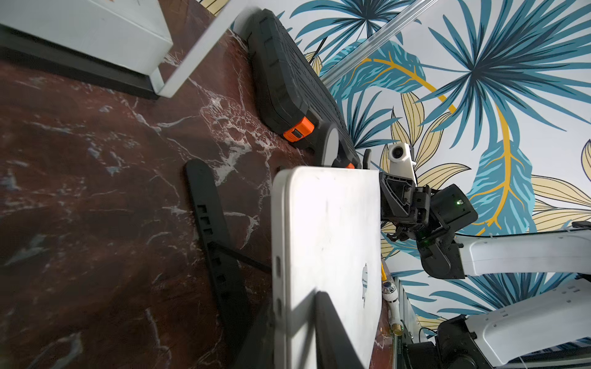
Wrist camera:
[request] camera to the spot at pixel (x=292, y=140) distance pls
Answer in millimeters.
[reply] 411 mm
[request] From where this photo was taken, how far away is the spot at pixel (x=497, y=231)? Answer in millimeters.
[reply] 610 mm
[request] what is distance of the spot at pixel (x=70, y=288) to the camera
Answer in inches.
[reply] 4.3 in
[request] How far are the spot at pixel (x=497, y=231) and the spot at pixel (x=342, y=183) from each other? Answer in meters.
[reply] 0.753 m
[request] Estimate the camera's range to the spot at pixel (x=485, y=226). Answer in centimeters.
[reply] 62.1 cm
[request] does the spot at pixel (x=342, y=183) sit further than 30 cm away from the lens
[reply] No
